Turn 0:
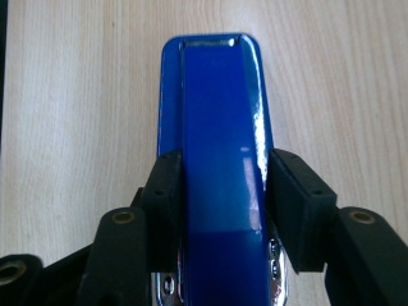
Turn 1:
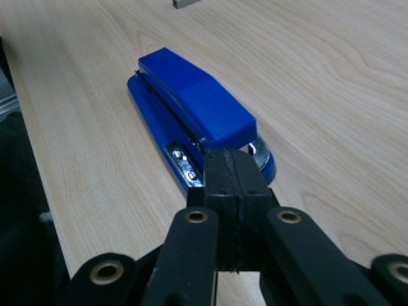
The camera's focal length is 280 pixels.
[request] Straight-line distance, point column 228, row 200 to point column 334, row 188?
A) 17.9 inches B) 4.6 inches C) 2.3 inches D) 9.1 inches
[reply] B)
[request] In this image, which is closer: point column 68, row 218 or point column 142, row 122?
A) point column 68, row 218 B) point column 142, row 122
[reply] A)
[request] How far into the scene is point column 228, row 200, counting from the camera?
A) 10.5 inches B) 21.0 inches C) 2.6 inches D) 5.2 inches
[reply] C)
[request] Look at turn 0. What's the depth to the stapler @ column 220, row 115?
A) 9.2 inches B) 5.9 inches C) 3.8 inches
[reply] C)
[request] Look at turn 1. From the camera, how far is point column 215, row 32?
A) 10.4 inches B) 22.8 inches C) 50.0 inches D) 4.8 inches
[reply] A)
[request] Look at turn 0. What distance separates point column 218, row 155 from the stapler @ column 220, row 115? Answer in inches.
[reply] 0.6 inches
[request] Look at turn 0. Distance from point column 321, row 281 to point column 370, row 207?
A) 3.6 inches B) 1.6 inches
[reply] B)
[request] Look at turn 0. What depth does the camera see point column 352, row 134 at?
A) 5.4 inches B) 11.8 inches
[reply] A)
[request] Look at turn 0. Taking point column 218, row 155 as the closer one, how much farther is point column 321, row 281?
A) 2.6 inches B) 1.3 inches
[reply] B)
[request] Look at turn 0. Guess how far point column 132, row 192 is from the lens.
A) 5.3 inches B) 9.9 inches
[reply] A)
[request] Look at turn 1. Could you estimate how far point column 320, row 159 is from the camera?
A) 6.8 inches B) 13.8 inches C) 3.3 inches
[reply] A)
